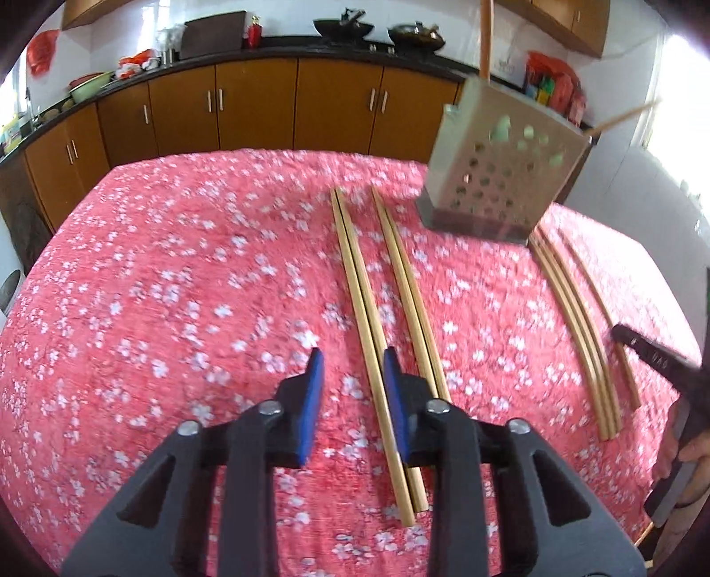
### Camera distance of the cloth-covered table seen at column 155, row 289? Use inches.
6.1

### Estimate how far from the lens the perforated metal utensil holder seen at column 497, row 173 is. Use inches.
7.5

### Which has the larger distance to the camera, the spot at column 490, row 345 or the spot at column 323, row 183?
spot at column 323, row 183

